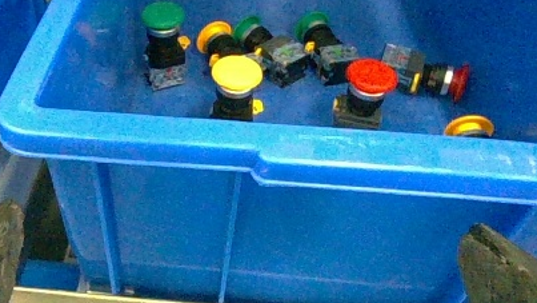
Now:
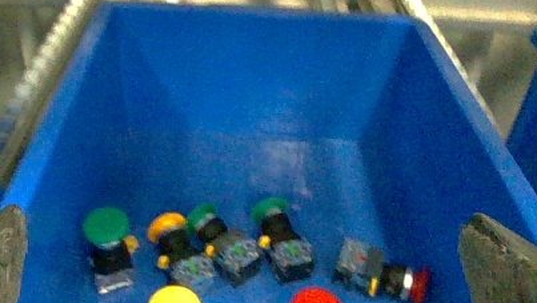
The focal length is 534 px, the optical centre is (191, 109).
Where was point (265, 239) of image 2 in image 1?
[310, 45]
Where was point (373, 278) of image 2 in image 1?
[416, 73]
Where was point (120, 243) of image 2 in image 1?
[176, 37]
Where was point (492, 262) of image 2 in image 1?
on the gripper
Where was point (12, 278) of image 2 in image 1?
on the gripper
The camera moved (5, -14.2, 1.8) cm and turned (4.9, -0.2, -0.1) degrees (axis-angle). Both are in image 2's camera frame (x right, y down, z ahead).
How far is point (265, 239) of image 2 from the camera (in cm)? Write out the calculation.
Match in image 1: (310, 45)
Lens distortion: small
With the camera's turn undone = (310, 45) rotated by (-4.9, 0.2, 0.1) degrees = (311, 91)
Disparity in y = 91 − 239 = -148 px
Pixels from centre = 91 − 109 = -18 px
Depth = (focal length × move down − pixels from centre × move ahead) ÷ disparity = (534 × (-14.2) − (-18) × 1.8) ÷ (-148) = (-7582.8 − (-32.4)) ÷ (-148) = -7550.4 ÷ (-148) = 51.0 cm
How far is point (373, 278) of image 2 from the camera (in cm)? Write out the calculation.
Match in image 1: (416, 73)
Lens distortion: small
With the camera's turn undone = (416, 73) rotated by (-4.9, 0.2, 0.1) degrees = (418, 119)
Disparity in y = 119 − 278 = -159 px
Pixels from centre = 119 − 109 = 10 px
Depth = (focal length × move down − pixels from centre × move ahead) ÷ disparity = (534 × (-14.2) − 10 × 1.8) ÷ (-159) = (-7582.8 − 18) ÷ (-159) = -7600.8 ÷ (-159) = 47.8 cm
